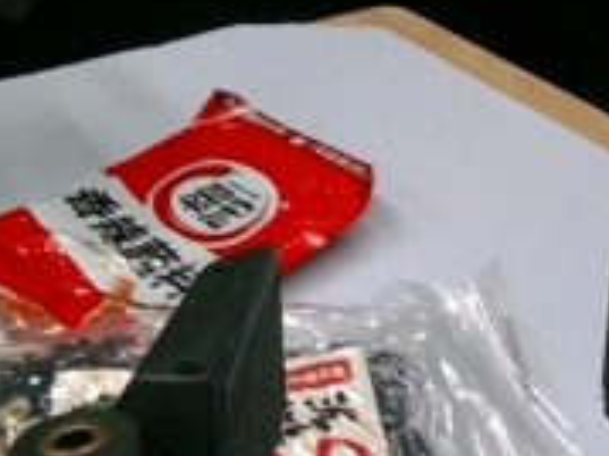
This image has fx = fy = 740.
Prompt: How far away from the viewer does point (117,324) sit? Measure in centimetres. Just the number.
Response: 32.9

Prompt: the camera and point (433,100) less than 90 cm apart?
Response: yes

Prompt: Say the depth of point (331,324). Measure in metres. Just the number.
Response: 0.320

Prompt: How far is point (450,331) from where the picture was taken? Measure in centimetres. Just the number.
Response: 31.9

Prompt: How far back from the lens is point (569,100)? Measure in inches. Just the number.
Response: 23.0

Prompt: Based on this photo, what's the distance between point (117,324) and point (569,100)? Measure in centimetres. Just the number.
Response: 41.7

